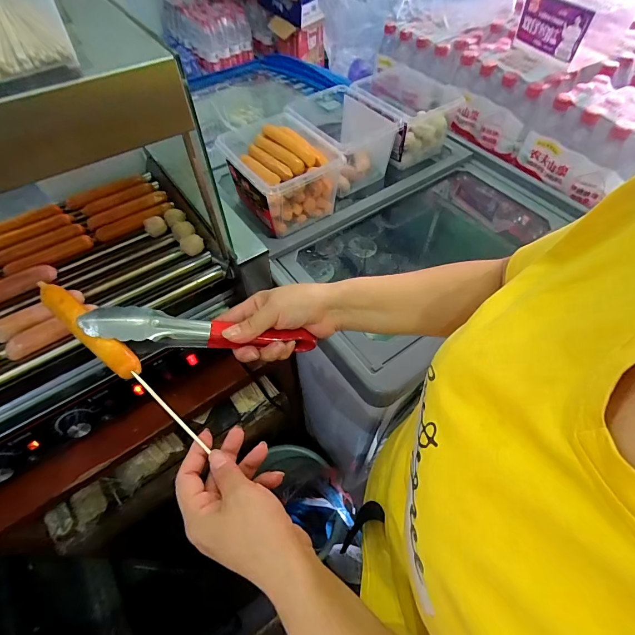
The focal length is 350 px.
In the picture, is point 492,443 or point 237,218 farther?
point 237,218

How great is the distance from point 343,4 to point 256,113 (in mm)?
448

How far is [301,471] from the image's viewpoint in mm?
935

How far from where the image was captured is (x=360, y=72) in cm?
125.0

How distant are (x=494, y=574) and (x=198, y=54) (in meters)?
2.87

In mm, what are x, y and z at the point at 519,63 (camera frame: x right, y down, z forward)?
(453, -569, 789)

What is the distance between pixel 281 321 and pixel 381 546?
286 millimetres

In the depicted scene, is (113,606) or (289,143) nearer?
(289,143)

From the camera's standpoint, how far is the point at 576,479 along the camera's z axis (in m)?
0.16

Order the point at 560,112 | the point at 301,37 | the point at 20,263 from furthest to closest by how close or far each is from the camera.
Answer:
the point at 301,37, the point at 560,112, the point at 20,263

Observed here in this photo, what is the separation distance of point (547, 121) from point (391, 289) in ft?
2.11

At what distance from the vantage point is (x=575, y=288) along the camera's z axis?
0.714 ft

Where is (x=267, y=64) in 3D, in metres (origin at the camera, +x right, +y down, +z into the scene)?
(-0.181, -0.910, 1.268)

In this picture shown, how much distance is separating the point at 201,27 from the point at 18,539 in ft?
8.32

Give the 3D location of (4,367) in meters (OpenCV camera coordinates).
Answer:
(-0.393, 0.063, 0.442)

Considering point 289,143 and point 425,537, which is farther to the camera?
point 289,143

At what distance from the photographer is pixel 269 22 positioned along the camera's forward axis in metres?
2.15

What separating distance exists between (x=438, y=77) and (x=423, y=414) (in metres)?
0.91

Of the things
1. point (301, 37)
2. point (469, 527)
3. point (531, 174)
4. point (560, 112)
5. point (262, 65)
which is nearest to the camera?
point (469, 527)

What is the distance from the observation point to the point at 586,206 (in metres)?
0.70

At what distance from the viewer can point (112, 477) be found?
0.65m

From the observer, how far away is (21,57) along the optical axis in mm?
260

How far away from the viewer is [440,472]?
0.22 meters
